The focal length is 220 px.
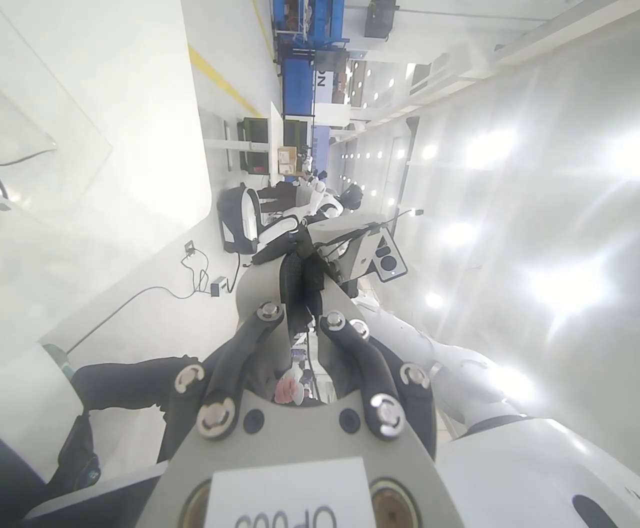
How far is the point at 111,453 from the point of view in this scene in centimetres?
101.4

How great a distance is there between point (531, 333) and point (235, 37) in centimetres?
553.9

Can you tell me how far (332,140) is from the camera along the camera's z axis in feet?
20.238

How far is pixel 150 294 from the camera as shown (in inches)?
50.72

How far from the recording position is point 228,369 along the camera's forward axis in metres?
0.072

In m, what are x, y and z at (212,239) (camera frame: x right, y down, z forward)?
(-0.881, -0.212, 2.051)

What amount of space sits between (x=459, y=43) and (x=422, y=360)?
6.087 metres

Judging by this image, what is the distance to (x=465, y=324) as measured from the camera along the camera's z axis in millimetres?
4296

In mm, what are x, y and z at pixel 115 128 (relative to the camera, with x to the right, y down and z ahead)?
(-214, -149, 248)

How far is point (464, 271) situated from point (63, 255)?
5.280 meters

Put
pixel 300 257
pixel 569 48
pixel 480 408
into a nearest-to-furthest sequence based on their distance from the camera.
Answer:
pixel 300 257 → pixel 480 408 → pixel 569 48

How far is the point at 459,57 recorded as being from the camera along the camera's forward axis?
159.92 inches

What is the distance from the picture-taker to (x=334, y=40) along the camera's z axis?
13.525 ft

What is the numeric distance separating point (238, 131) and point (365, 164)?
4.946 meters

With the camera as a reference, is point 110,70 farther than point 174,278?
No

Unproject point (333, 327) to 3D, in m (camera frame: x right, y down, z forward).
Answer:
(0.010, 0.026, 0.089)

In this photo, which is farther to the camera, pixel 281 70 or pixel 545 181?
pixel 281 70

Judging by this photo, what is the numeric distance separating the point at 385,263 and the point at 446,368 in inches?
13.48

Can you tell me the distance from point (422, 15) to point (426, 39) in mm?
340

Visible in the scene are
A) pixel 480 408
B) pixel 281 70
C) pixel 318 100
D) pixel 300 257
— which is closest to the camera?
pixel 300 257

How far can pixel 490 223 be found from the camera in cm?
394.9

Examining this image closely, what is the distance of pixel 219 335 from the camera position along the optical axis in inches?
91.28

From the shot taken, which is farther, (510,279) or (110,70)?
(510,279)
